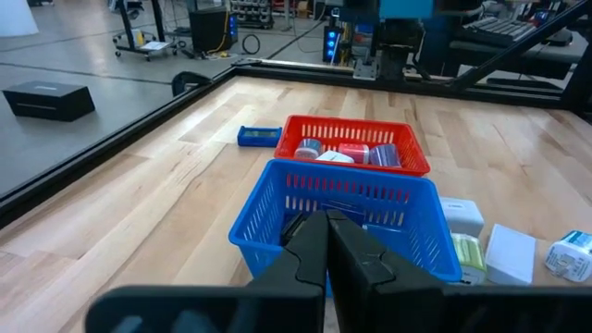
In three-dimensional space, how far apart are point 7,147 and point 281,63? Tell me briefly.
I get 87.4 inches.
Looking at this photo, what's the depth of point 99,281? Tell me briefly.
Approximately 9.3 inches.
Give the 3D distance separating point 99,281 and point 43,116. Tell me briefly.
Around 113.7 inches, point to point.
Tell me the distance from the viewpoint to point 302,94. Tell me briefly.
Close to 24.5 inches.
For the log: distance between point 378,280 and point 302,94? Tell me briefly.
Around 23.2 inches, point to point.
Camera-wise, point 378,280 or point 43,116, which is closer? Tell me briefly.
Point 378,280 is in front.
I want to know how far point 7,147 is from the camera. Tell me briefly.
It's roughly 76.9 inches from the lens.
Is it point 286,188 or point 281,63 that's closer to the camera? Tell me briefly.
Should be point 286,188.
